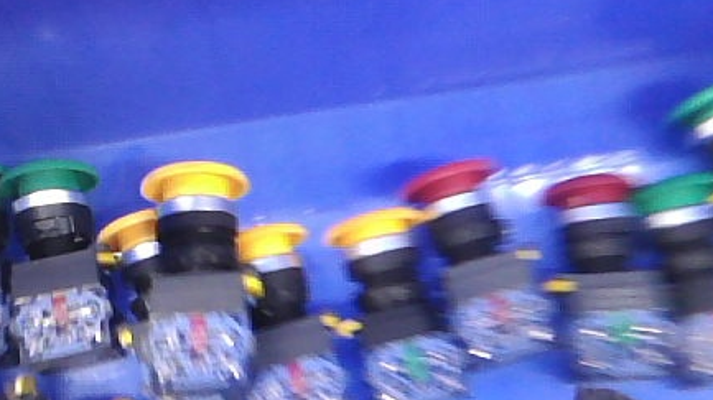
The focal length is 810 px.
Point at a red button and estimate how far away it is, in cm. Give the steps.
Location: (455, 178)
Opposite edges: (404, 194), (495, 165)
Size in the image = √((495 - 404)² + (194 - 165)²) = 96 px
Physical size ≈ 3.6 cm
Depth = focal length · physical size / size in the image = 810 · 3.6 / 96 = 30.4 cm
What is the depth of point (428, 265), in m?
0.316
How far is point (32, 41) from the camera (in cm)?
27.4
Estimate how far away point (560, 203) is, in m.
0.312
